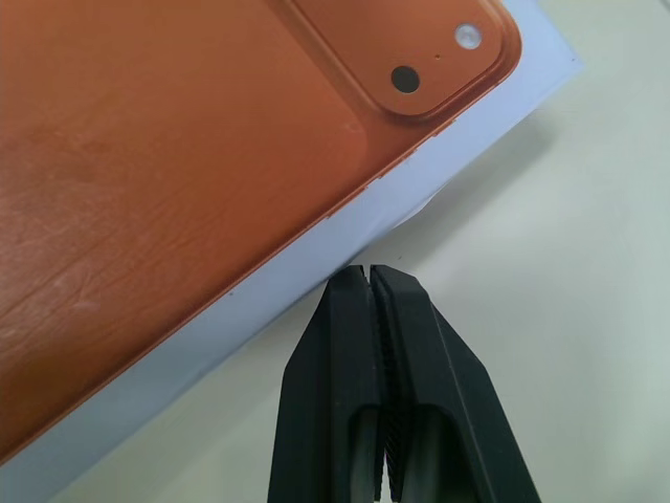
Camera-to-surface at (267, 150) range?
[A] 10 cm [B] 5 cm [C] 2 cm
A
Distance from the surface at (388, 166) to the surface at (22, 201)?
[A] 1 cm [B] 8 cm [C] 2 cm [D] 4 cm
B
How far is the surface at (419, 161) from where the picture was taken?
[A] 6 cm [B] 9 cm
B
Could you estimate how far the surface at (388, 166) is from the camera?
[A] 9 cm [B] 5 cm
A
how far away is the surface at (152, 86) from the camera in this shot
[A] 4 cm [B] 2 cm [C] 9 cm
C
